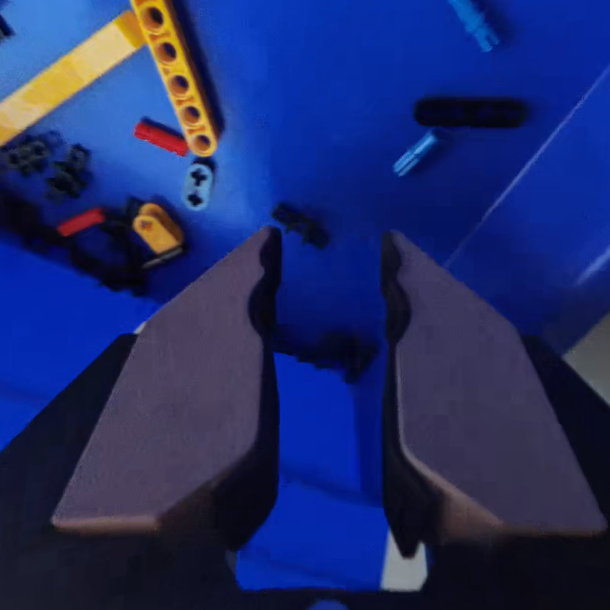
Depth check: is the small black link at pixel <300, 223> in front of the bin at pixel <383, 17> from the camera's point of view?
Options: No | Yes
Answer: No
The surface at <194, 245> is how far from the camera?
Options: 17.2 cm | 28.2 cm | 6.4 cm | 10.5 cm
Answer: 17.2 cm
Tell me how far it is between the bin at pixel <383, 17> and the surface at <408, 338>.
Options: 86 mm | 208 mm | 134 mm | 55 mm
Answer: 86 mm
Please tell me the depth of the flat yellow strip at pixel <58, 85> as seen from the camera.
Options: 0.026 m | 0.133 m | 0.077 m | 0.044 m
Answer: 0.133 m
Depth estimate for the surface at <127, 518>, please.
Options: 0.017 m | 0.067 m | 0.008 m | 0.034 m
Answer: 0.067 m
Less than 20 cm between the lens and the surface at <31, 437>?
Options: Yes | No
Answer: Yes
